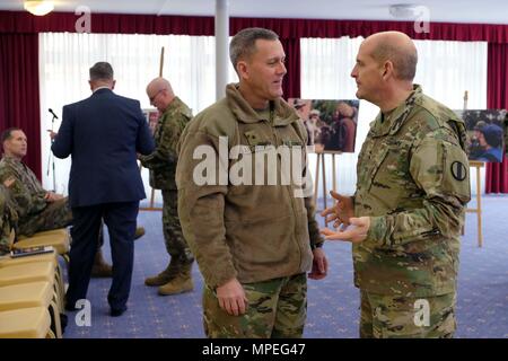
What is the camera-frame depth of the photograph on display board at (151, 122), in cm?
746.5
